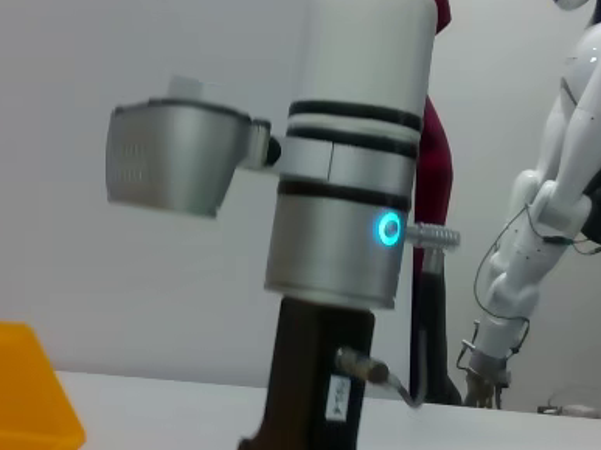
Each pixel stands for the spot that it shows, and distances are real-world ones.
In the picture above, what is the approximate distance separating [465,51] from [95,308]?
5.413ft

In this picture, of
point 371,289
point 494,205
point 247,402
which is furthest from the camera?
point 494,205

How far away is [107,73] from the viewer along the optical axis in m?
0.841

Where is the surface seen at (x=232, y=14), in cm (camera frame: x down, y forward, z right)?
(-18.4, 81.9, -5.9)

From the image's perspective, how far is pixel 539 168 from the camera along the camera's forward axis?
84.27 inches

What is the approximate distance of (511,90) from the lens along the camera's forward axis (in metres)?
2.335

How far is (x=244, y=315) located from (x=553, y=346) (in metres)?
1.746

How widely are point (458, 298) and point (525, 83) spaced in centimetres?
55.3

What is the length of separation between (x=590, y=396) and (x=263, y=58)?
186.5cm

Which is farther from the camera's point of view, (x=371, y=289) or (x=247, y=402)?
(x=247, y=402)

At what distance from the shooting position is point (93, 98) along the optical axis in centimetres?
84.6

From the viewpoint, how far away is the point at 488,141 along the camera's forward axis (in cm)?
236.4

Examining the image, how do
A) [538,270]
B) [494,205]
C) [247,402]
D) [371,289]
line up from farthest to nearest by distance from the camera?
[494,205] → [538,270] → [247,402] → [371,289]

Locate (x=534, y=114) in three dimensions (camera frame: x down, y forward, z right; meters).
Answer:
(-0.268, 2.341, 0.559)

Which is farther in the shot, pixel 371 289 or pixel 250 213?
pixel 250 213

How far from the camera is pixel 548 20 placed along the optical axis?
2.301 meters

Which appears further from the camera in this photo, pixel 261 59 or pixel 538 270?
pixel 538 270

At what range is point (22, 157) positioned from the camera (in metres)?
0.862

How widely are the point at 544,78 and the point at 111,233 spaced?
168.4cm

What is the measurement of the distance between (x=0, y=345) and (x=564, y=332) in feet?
6.863

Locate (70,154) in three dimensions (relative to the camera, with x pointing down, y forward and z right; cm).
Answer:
(-6.5, 85.6, -21.1)

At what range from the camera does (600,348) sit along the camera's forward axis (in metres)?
2.417

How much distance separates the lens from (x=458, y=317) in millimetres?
2434
